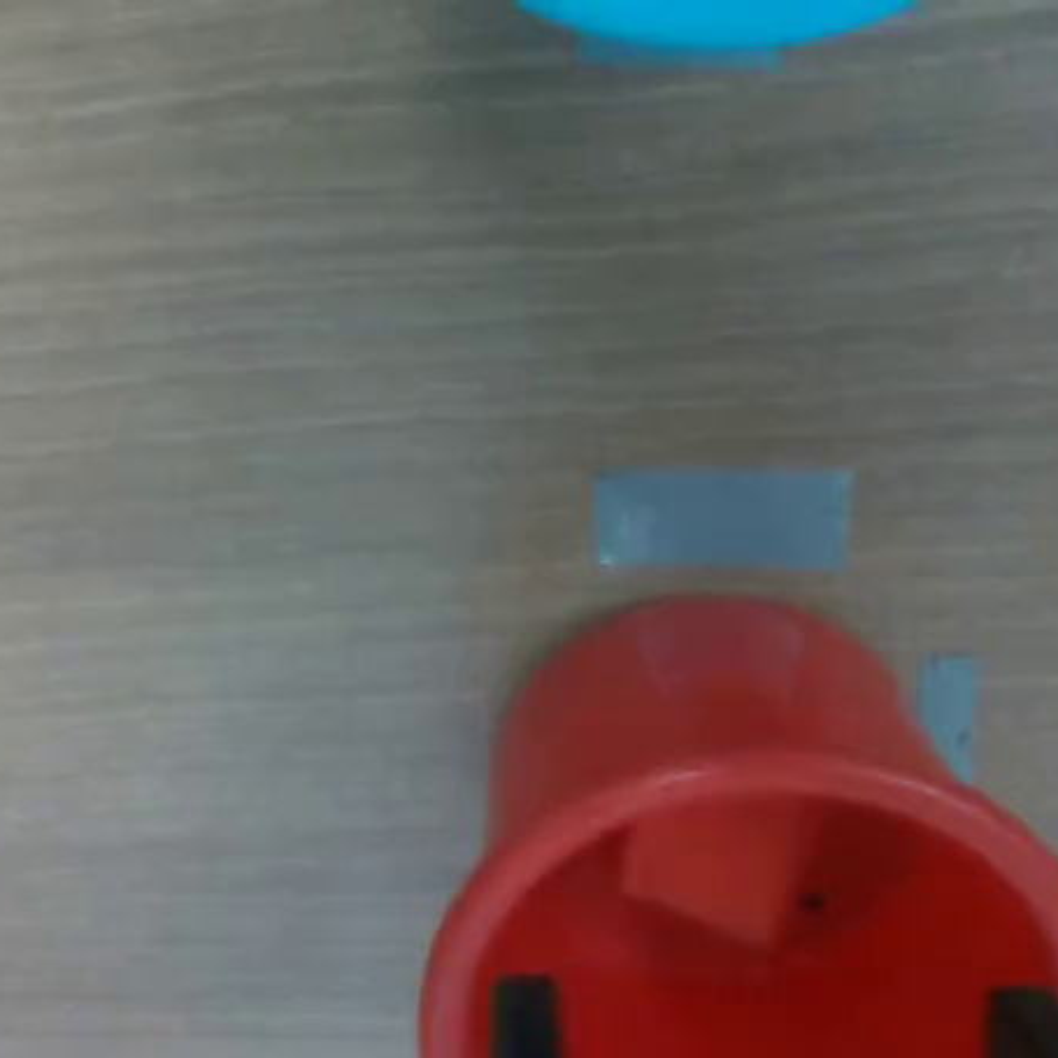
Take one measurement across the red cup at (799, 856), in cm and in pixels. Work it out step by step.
True size: about 7.4 cm
Endpoints: (484, 856), (1054, 856)
Apparent size = 1054 - 484 = 570 px
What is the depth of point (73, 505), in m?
0.252
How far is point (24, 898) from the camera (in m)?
0.283
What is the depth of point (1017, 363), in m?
0.236
